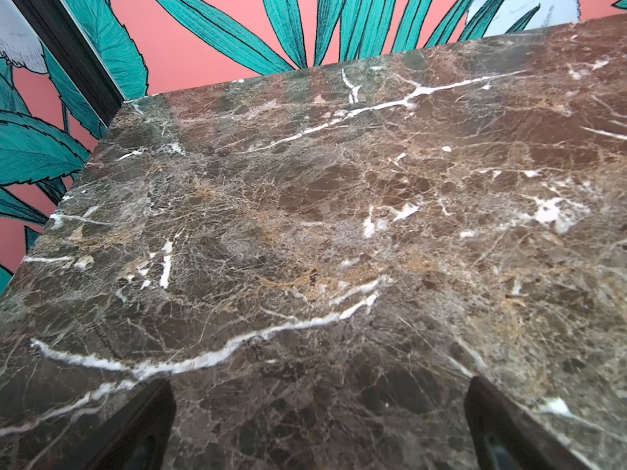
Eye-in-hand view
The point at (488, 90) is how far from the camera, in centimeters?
Looks like 27.8 cm.
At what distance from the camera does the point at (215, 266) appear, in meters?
About 0.213 m from the camera.
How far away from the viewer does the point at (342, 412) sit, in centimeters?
About 15.1 cm.
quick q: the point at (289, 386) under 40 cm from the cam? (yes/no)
Yes.
